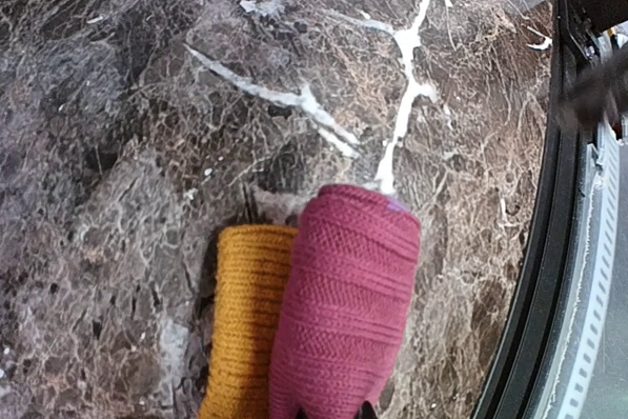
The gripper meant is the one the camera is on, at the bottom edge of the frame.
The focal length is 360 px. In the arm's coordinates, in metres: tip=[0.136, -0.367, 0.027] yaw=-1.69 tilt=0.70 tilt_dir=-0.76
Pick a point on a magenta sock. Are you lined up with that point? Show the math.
Magenta sock: at (349, 290)
Where the gripper would land, going straight down: (303, 391)
Offset right in the image ≈ -0.002 m
Offset up in the image ≈ 0.036 m
Image right, in the arm's axes = (cos(yaw), sin(yaw)) = (cos(-1.69), sin(-1.69)) = (-0.119, -0.993)
Image up, in the arm's axes = (-sin(yaw), cos(yaw)) = (0.993, -0.119)
Move = offset right × image right + offset up × image up = -0.002 × (-0.119, -0.993) + 0.036 × (0.993, -0.119) = (0.036, -0.002) m
Target = tip + move = (0.136, -0.367) + (0.036, -0.002) = (0.172, -0.369) m
Length of the move = √(0.036² + (-0.002)²) = 0.036 m
Lined up (within 0.02 m)? 0.036 ≥ 0.02, so no
